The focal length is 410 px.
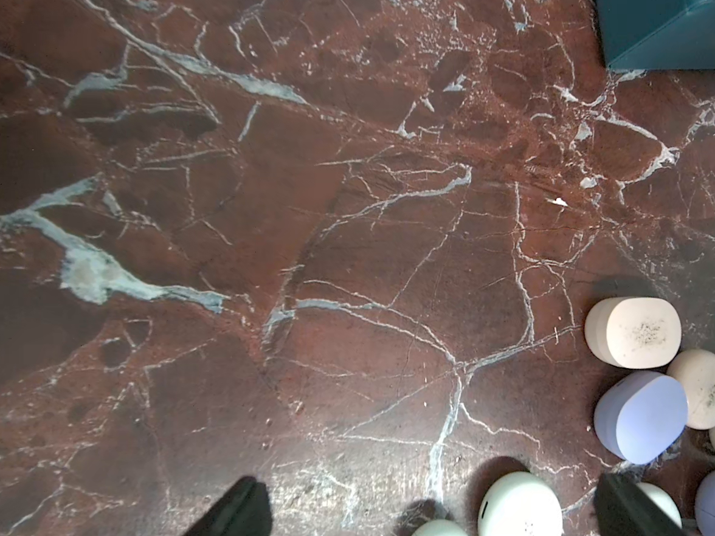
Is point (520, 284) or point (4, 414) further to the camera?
point (520, 284)

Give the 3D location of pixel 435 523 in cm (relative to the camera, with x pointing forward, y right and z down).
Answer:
(21.5, 4.3, 12.7)

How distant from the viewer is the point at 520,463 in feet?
0.768

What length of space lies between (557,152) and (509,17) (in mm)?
85

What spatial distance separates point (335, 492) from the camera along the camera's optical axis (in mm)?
218

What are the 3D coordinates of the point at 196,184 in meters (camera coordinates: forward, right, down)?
(0.213, -0.075, -0.038)

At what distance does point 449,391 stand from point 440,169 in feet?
0.394

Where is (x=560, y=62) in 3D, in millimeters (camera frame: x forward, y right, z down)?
(246, 133, -126)

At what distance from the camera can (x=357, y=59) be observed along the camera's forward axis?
22.6cm

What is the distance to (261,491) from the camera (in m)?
0.098

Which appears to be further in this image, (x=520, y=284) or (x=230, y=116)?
(x=520, y=284)

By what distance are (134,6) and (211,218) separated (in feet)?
0.322

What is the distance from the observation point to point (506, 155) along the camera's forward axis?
0.783 ft

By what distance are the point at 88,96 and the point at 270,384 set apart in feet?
0.487

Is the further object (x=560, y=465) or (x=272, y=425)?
(x=560, y=465)

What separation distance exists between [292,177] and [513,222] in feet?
0.427

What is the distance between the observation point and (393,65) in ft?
0.753

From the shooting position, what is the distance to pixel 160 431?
0.208 meters

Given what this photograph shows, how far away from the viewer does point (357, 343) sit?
222 millimetres

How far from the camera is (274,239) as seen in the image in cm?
21.7

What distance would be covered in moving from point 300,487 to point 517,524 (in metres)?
0.116
